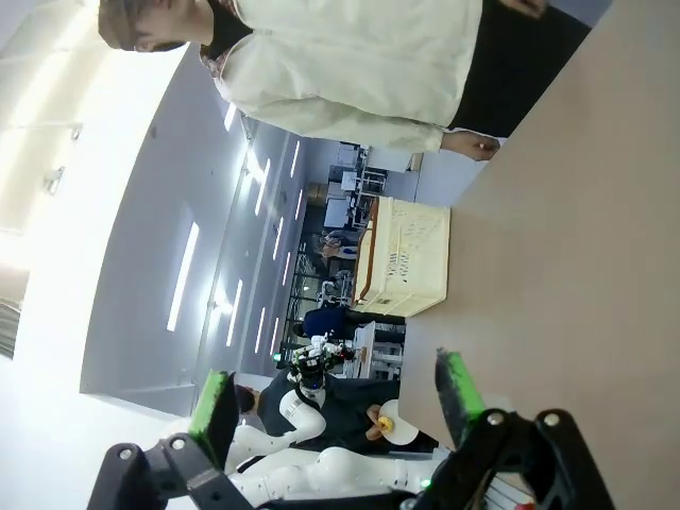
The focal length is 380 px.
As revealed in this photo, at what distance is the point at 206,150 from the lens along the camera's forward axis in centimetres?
359.3

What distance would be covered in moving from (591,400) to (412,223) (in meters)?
0.665

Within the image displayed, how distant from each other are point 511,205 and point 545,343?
0.270 meters

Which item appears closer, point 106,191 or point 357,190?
point 106,191

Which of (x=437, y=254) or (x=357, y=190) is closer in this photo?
(x=437, y=254)

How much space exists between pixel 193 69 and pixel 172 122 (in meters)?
0.572

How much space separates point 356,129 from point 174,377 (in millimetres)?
3484

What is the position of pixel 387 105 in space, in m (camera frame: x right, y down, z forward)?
(0.097, -0.321, 0.739)

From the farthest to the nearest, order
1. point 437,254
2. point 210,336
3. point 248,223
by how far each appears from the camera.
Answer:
point 248,223 → point 210,336 → point 437,254

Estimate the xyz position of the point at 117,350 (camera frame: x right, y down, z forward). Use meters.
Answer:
(-1.650, 0.648, 2.478)

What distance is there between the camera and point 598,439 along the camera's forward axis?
1.021 ft

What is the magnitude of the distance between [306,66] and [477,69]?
34.0 cm

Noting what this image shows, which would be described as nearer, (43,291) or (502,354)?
(502,354)

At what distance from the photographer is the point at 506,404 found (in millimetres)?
535

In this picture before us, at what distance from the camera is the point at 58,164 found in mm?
2186

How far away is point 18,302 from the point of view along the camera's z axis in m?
1.946

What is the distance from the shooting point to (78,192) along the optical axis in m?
2.191

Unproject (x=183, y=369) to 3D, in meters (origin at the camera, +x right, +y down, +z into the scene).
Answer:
(-1.619, 1.101, 3.658)

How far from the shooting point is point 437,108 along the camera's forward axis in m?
0.744

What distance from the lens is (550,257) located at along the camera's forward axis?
1.591ft

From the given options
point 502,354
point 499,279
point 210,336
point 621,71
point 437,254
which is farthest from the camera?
point 210,336

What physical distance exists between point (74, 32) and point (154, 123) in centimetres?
118.3

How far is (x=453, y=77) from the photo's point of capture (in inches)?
26.64
